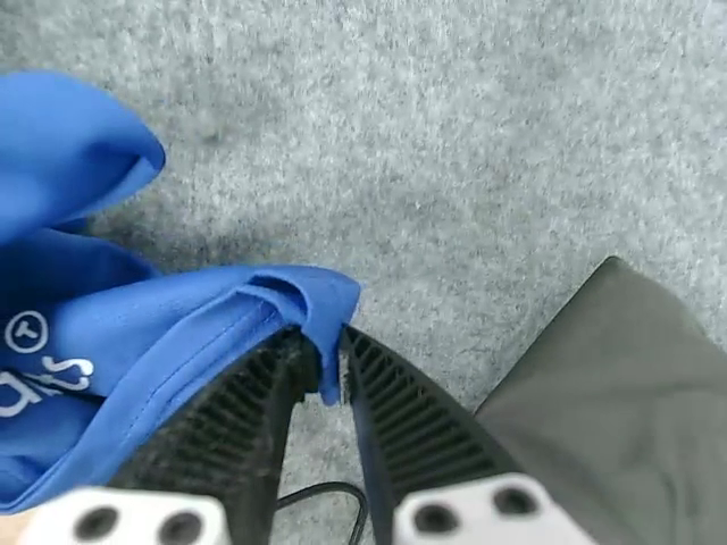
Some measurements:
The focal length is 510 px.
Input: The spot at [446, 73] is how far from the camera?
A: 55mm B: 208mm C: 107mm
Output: B
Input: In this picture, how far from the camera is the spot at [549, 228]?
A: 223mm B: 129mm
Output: A
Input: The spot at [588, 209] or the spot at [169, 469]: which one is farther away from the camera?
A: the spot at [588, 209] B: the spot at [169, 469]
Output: A
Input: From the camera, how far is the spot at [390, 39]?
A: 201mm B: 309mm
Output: A
